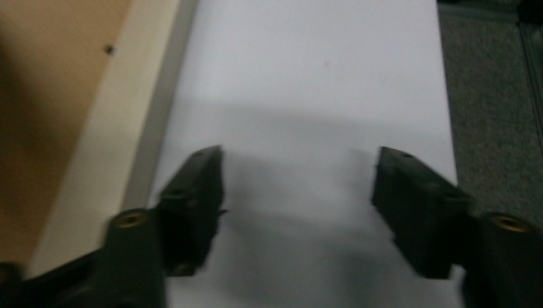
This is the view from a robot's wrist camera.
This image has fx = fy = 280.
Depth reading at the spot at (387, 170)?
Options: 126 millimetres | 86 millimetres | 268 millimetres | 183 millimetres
86 millimetres
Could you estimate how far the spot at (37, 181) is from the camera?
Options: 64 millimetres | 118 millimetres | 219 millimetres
118 millimetres
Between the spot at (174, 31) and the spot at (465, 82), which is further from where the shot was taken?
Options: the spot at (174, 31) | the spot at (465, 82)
the spot at (465, 82)
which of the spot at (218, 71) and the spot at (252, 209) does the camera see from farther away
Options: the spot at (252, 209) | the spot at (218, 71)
the spot at (218, 71)
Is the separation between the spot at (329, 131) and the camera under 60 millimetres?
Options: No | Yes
No
